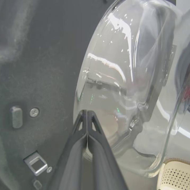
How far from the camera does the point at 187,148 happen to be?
46.2 centimetres

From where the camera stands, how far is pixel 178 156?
0.463 m

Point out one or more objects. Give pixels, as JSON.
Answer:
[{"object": "bowl", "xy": [131, 79]}]

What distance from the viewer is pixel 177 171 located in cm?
47.0

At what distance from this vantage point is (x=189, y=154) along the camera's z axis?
466 mm

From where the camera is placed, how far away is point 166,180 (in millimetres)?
490
